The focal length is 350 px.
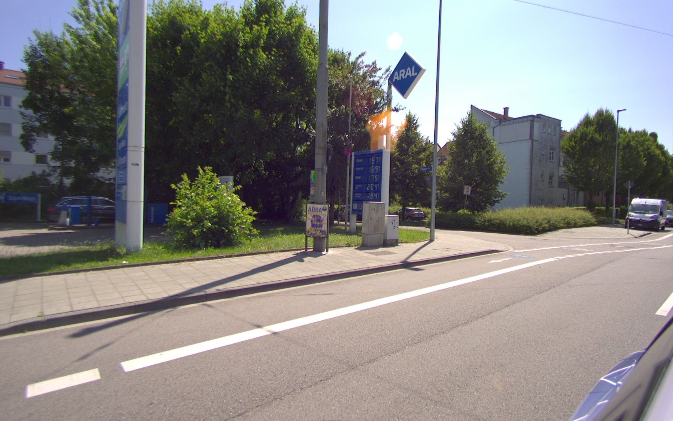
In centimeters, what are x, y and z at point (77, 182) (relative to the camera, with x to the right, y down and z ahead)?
(-1974, -177, 2700)

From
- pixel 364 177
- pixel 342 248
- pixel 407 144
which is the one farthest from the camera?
pixel 407 144

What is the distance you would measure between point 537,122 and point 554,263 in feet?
112

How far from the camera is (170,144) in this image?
17.9 m

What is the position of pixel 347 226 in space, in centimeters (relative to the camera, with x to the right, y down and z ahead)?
(74, 88, 1628)

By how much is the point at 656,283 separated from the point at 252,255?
28.5 ft

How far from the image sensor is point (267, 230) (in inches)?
561

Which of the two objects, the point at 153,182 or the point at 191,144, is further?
the point at 153,182

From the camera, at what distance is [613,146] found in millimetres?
31784

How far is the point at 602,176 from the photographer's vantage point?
111 ft

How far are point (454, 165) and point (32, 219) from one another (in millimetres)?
28066

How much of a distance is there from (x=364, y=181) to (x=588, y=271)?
324 inches

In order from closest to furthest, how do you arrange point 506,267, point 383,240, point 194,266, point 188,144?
point 194,266 → point 506,267 → point 383,240 → point 188,144

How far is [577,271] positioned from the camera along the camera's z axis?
8403mm

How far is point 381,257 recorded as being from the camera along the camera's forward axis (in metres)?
9.22

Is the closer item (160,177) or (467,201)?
(160,177)

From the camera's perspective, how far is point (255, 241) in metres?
10.3

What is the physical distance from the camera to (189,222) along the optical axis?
9.04 metres

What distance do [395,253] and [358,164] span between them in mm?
5839

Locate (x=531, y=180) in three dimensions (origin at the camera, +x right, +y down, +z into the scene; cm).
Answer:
(2157, -267, 3754)

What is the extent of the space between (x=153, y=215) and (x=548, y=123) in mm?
40449

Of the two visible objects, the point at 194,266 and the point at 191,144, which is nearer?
the point at 194,266

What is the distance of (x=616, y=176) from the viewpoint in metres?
32.7
